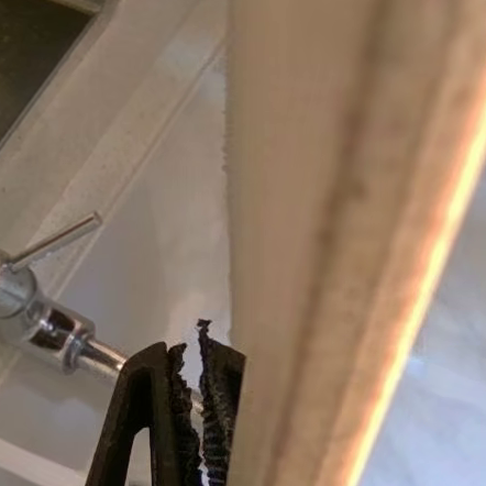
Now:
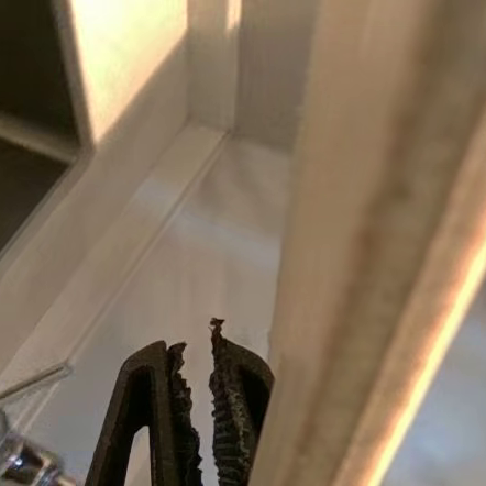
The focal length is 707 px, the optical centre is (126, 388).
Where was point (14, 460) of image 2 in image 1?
[44, 323]
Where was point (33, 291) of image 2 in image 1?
[58, 155]
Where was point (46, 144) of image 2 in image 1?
out of view
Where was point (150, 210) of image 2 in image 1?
[178, 70]
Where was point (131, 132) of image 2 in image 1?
out of view
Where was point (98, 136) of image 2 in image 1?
out of view
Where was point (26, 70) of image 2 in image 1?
out of view
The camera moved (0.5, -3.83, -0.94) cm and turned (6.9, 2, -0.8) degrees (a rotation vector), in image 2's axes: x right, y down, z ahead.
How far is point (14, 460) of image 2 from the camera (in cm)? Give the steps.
Same point in image 1: (44, 323)
Lens distortion: small
With the camera's turn undone = (44, 323) rotated by (-6.9, -2, 0.8) degrees = (20, 407)
Disparity in y = 407 - 460 = -53 px
Pixels from centre = 407 - 388 = 19 px
Depth = (focal length * move down - pixels from centre * move ahead) / disparity = (707 * (-3.83) - 19 * (-0.94)) / (-53) = (-2707.81 - (-17.86)) / (-53) = -2689.95 / (-53) = 50.8 cm
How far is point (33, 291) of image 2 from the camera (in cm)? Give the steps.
Same point in image 1: (58, 155)
Lens distortion: small
With the camera's turn undone = (58, 155) rotated by (-6.9, -2, 0.8) degrees = (38, 244)
Disparity in y = 244 - 291 = -47 px
Pixels from centre = 244 - 388 = -144 px
Depth = (focal length * move down - pixels from centre * move ahead) / disparity = (707 * (-3.83) - (-144) * (-0.94)) / (-47) = (-2707.81 - 135.36) / (-47) = -2843.17 / (-47) = 60.5 cm
